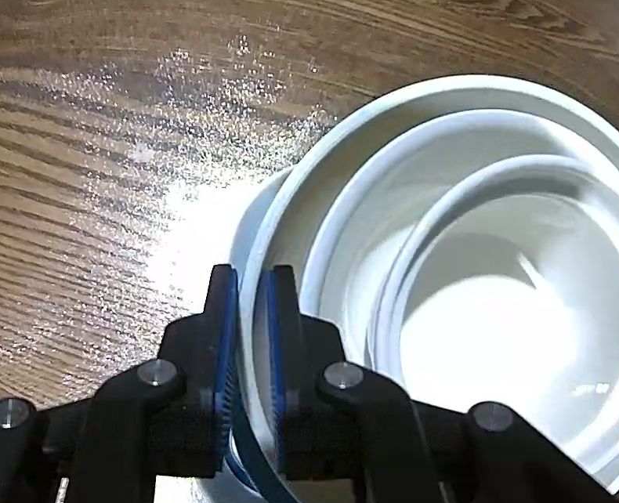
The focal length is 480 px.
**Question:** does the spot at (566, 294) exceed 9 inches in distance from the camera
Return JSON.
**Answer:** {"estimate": false}

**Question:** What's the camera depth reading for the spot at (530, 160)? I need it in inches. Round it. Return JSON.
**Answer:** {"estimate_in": 5}

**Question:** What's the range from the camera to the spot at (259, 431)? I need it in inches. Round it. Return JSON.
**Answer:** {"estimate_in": 4}

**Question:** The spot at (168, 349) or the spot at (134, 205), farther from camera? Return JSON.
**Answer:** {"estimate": "spot at (134, 205)"}

